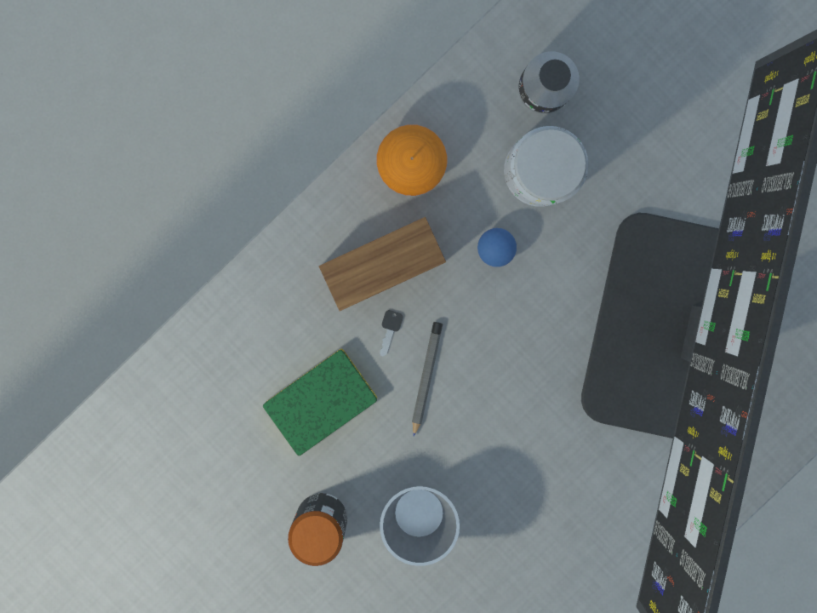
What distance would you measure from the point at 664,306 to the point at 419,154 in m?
0.299

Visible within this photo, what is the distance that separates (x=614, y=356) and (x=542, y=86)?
11.84 inches

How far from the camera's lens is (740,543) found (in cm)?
262.4

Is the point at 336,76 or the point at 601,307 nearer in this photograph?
the point at 601,307

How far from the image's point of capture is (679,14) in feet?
6.037

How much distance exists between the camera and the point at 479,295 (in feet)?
6.068

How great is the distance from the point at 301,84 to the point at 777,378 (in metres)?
0.999

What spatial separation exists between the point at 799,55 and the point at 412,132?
1.413 ft

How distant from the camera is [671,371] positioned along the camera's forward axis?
1.843 m

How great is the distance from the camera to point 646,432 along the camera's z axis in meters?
1.846

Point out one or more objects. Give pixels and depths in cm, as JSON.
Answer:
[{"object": "pencil", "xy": [426, 375], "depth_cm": 184.3}, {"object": "ball", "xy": [497, 247], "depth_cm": 180.8}]

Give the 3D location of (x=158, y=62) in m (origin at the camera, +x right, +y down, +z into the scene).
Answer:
(-0.360, -0.352, 2.599)

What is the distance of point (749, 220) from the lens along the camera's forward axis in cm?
157.2

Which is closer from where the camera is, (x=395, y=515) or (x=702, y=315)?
(x=702, y=315)

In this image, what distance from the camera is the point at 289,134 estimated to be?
8.539ft

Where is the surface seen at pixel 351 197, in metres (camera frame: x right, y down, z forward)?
(-0.058, -0.112, 1.846)

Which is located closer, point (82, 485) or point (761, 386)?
point (761, 386)

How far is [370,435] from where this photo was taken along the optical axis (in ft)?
6.084
